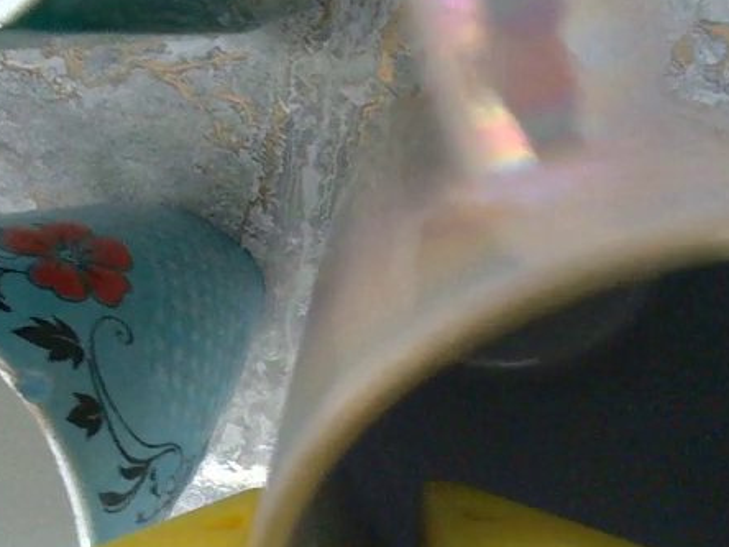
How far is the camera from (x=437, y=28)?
0.161 metres

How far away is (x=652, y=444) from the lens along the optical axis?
15.3 cm

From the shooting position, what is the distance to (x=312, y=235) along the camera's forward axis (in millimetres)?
188

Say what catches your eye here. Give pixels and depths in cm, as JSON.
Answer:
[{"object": "floral mug", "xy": [148, 321], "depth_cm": 12.5}]

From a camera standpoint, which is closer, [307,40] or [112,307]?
[112,307]

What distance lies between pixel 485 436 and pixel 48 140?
159mm

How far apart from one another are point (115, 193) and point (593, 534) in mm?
173

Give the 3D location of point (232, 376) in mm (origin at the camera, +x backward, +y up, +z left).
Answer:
(-159, -26, 33)

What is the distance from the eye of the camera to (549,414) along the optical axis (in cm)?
16.7

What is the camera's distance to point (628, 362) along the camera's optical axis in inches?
6.68

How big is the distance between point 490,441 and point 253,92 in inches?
4.42

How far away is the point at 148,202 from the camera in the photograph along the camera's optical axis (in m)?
0.197

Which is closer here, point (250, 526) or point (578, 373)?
point (250, 526)

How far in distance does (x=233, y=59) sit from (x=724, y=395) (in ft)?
0.505

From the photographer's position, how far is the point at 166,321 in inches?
5.12

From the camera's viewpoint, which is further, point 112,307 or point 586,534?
point 112,307

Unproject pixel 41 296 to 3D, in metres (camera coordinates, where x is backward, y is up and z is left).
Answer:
(-0.107, -0.004, 0.055)

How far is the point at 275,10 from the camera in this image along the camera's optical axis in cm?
16.0
